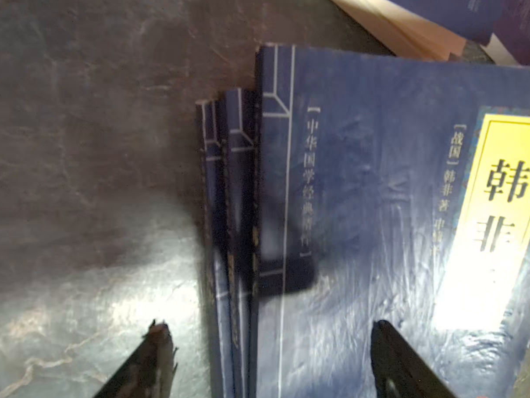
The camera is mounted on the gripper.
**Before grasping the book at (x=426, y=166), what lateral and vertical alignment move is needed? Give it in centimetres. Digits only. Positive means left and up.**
(-6.0, +3.7)

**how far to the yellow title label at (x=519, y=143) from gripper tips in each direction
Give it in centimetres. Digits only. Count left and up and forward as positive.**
(-9.7, +4.4, +4.6)

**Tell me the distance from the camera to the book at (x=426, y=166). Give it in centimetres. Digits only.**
11.5

